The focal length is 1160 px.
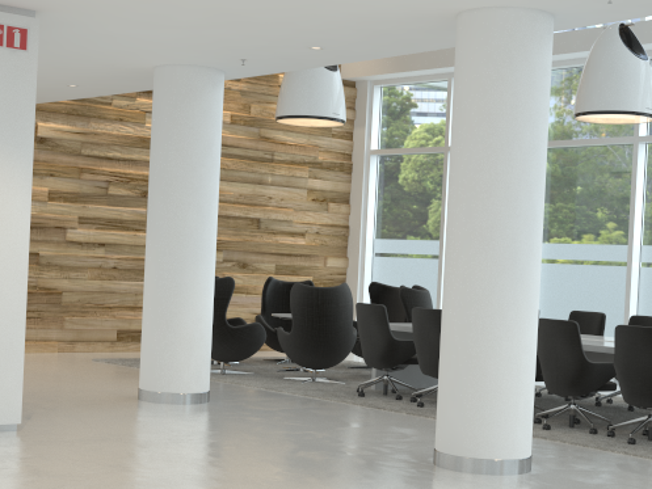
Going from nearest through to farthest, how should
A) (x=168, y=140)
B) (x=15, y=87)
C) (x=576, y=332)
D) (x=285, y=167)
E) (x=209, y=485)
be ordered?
(x=209, y=485)
(x=15, y=87)
(x=576, y=332)
(x=168, y=140)
(x=285, y=167)

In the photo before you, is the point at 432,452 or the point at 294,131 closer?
the point at 432,452

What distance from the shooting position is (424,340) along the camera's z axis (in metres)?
11.3

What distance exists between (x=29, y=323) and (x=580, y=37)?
8.12 metres

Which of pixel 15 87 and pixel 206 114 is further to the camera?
pixel 206 114

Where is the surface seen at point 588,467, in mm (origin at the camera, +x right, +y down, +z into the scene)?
(1853, 1577, 8209)

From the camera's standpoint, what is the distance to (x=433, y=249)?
58.0 feet

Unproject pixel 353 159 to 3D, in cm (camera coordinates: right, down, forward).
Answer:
(44, -135, 1859)

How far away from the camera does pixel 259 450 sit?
26.9ft

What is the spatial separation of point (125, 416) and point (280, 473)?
105 inches

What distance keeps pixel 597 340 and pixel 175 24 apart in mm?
5307

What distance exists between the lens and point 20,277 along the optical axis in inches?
335

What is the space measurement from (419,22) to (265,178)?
30.5ft

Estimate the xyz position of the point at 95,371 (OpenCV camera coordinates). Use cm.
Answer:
(-263, 145, 1315)

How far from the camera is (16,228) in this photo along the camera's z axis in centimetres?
848

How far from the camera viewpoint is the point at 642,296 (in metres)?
15.1

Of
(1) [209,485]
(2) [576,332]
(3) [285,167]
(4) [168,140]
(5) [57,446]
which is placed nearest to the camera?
(1) [209,485]

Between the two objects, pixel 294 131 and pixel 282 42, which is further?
pixel 294 131

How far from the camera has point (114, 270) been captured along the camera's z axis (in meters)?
16.0

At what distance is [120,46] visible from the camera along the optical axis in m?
9.86

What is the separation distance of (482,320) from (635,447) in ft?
7.68

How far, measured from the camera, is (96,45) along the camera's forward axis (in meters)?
9.86

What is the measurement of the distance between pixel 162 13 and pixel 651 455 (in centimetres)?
493
